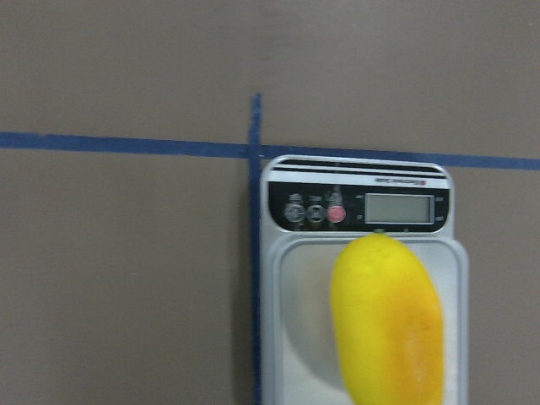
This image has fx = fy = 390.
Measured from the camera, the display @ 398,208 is 28.6 cm away.
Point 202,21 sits 26.5 cm from the camera.
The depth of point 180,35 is 26.2 cm.
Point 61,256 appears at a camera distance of 25.0 cm.
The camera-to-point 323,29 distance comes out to 28.7 cm.
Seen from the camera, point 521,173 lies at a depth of 33.6 cm.
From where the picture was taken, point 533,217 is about 34.1 cm away.
